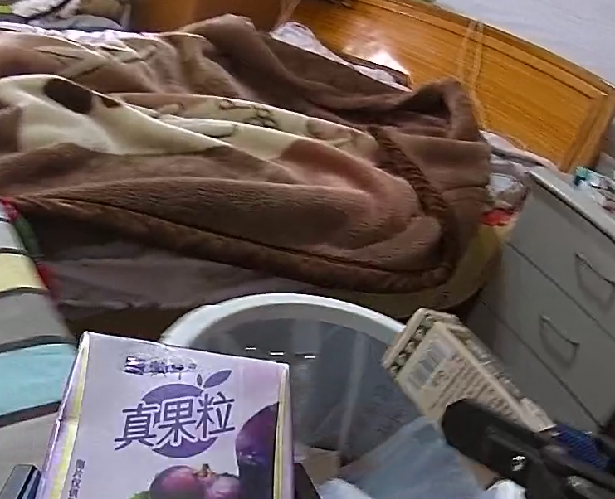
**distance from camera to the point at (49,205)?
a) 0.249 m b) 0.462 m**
b) 0.462 m

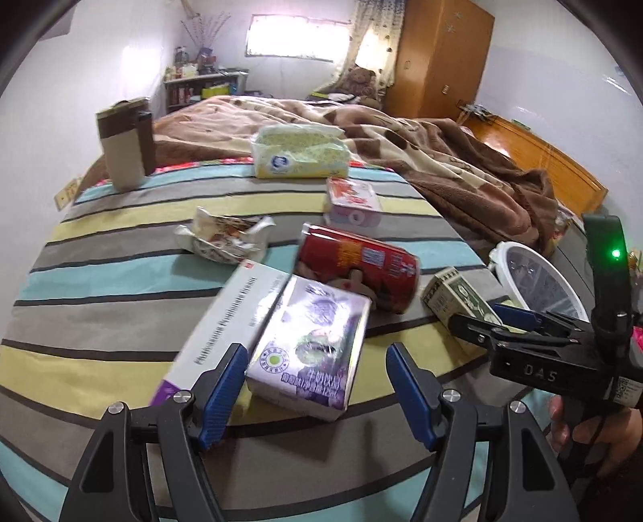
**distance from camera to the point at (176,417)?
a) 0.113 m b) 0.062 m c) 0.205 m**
b) 0.062 m

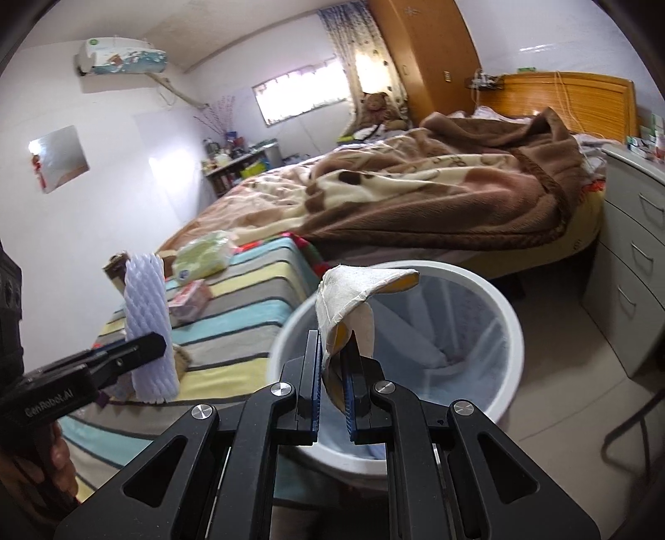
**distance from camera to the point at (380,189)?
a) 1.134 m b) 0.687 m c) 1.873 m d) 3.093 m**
b) 0.687 m

